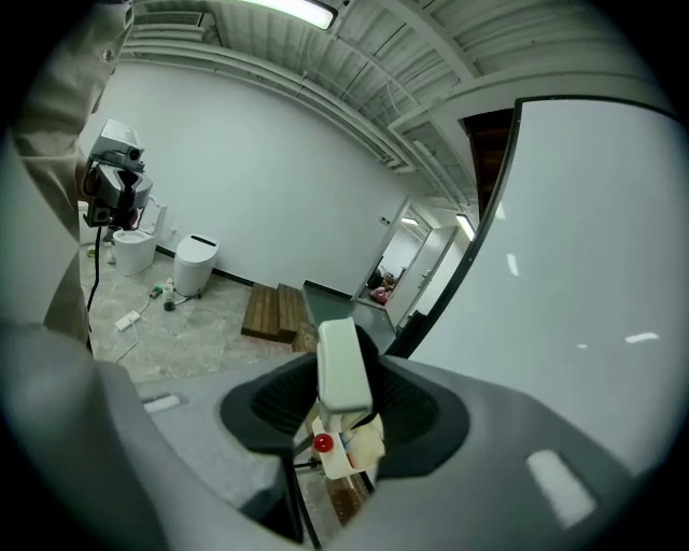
<question>Which is nearest the camera out of the surface at 276,224 and the surface at 491,254?</question>
<answer>surface at 491,254</answer>
<question>Does the camera see the surface at 327,182 from a shorter distance than the surface at 433,152? Write 1 for yes and 0 for no.</question>
<answer>0</answer>
<question>Give an estimate of the distance between the surface at 306,169 and the surface at 433,152. Give it in m. Just the number.</question>
<answer>1.64</answer>
<question>Camera-wise, the surface at 222,320 or the surface at 306,169, which is closer?</question>
<answer>surface at 222,320</answer>
<question>How far from the camera would you say the surface at 303,211 is (m)? Just the number.</question>
<answer>2.10</answer>
